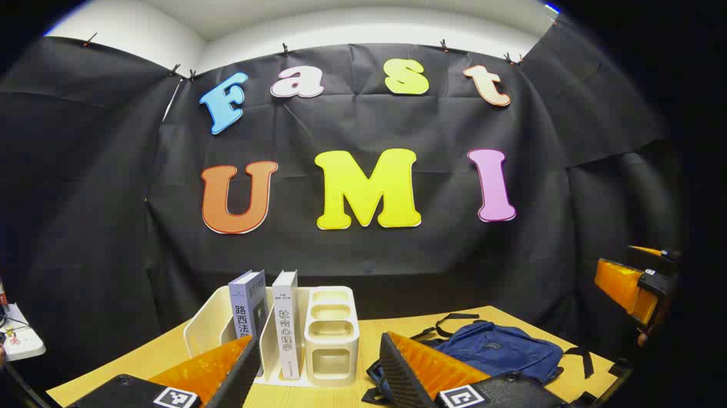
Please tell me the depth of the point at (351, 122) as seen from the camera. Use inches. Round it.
33 in.

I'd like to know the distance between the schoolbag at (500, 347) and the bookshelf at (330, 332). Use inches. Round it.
14 in.

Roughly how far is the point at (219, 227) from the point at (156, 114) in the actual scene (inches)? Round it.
28 in.

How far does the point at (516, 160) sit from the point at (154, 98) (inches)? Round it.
62 in.

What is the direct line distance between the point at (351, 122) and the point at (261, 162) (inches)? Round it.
14 in.

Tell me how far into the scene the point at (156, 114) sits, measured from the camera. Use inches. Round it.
29 in.

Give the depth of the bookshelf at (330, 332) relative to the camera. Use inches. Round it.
15 in.

